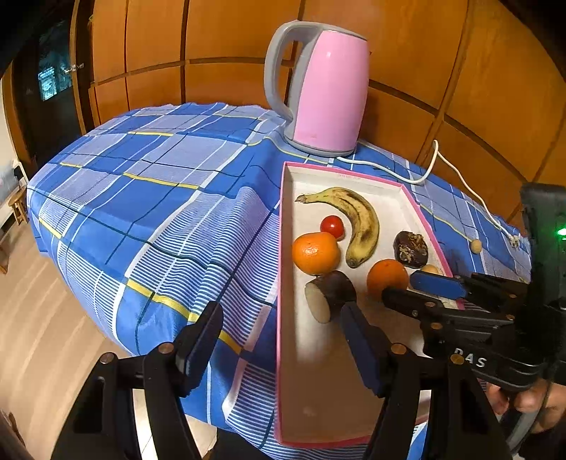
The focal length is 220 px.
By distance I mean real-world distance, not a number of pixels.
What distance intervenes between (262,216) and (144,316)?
0.511 ft

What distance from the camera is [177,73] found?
19.44 inches

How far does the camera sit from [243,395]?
0.404 feet

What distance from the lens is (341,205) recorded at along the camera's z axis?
0.254 metres

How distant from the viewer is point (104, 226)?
20.3cm

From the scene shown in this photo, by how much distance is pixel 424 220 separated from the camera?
23.7cm

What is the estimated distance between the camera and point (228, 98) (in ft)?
1.755

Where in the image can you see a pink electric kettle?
[325,92]

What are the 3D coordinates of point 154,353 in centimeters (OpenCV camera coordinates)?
(-5.0, 4.1, 6.7)

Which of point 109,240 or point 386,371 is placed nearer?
point 386,371

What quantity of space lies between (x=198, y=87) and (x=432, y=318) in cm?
78.6

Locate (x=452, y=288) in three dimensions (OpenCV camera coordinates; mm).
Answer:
(147, 36, 141)

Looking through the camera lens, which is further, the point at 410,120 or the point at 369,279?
the point at 410,120

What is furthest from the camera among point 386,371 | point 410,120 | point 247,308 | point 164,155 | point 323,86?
point 410,120

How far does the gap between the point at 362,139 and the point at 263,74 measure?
0.322 metres

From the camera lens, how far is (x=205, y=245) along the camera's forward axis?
204mm

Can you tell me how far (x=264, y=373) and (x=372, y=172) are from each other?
34.7 cm

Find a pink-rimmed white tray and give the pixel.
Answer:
[283, 248]

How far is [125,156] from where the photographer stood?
1.066 ft
